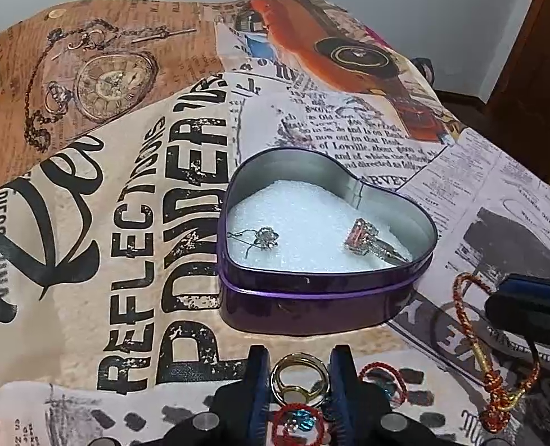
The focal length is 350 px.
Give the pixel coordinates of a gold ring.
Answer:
(300, 383)

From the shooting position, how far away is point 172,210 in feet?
0.633

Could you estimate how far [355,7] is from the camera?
132.1 cm

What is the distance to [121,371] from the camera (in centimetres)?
12.0

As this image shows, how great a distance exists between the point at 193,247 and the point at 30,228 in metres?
0.116

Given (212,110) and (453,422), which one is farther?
(212,110)

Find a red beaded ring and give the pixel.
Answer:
(298,428)

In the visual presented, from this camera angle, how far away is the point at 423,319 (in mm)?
146

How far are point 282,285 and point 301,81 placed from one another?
333mm

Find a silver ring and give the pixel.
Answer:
(372, 242)

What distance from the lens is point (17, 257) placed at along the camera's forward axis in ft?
0.543

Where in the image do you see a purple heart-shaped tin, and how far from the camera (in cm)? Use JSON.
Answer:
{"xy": [324, 296], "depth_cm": 12.1}

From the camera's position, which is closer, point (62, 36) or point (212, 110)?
point (212, 110)

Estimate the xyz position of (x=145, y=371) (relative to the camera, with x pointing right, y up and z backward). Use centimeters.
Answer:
(-5.2, -5.7, -12.0)

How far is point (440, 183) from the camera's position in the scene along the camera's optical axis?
9.18 inches

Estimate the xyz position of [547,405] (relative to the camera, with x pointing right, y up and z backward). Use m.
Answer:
(0.118, -0.075, -0.099)

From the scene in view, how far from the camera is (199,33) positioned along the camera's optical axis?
474 millimetres

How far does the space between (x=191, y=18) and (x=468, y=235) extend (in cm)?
65.6

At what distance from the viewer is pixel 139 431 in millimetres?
99

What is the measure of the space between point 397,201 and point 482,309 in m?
0.072
